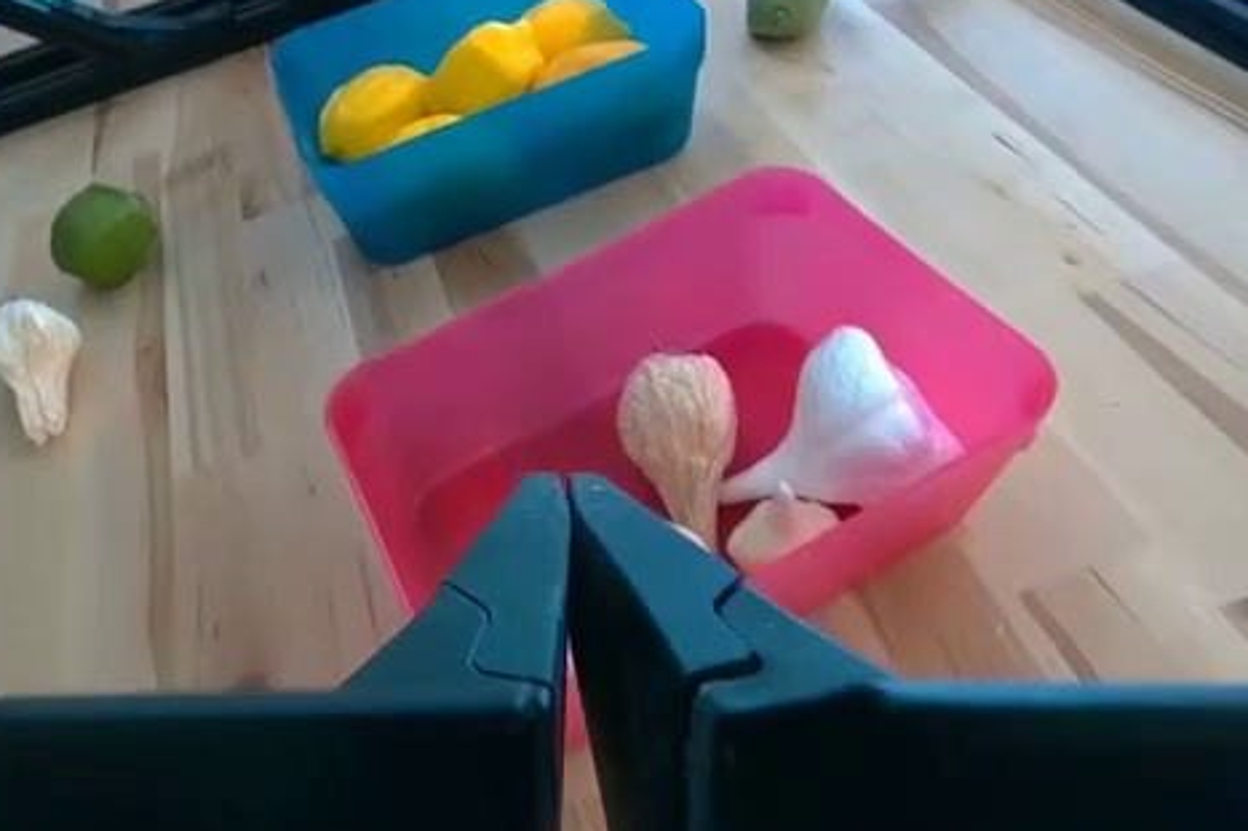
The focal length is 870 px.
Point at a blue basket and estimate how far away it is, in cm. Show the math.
Pixel: (434, 191)
Opposite edges: (308, 162), (704, 14)
Size in the image = sqrt((704 - 308)^2 + (162 - 14)^2) = 423 px
Actual size ≈ 19.6 cm
Distance from the camera = focal length * actual size / size in the image = 870 * 19.6 / 423 = 40.3 cm
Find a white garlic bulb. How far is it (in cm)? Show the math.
Pixel: (30, 338)
Opposite edges: (11, 303), (66, 407)
Size in the image = sqrt((66 - 11)^2 + (407 - 303)^2) = 118 px
Actual size ≈ 5.3 cm
Distance from the camera = focal length * actual size / size in the image = 870 * 5.3 / 118 = 39.1 cm
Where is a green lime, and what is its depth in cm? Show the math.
Pixel: (108, 225)
Opposite edges: (80, 280), (125, 191)
Size in the image = sqrt((125 - 80)^2 + (280 - 191)^2) = 100 px
Actual size ≈ 4.9 cm
Distance from the camera = focal length * actual size / size in the image = 870 * 4.9 / 100 = 42.6 cm
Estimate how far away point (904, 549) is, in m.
0.264
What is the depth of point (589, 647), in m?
0.087
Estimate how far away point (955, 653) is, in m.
0.254
